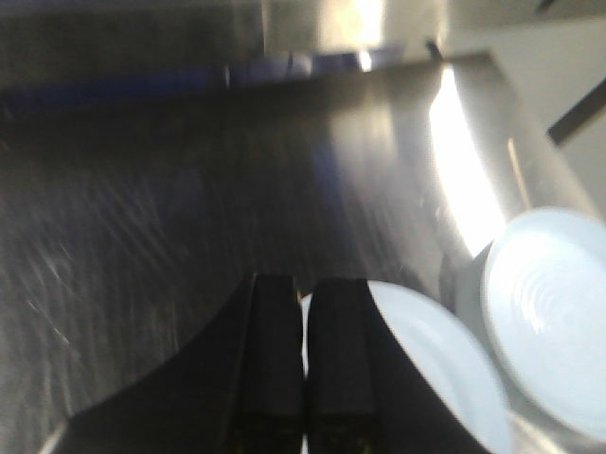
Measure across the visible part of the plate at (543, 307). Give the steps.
Physical span: about 16.5 cm
Opposite edges: (543, 209), (543, 409)
Apparent span = 409 - 209 = 200 px
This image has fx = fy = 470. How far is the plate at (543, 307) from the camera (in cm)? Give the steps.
Depth = focal length * physical span / apparent span = 470 * 16.5 / 200 = 38.8 cm
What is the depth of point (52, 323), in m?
0.296
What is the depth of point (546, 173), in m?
0.461
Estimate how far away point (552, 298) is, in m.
0.385
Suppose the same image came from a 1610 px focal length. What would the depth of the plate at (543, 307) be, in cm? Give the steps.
Depth = focal length * physical span / apparent span = 1610 * 16.5 / 200 = 132.8 cm
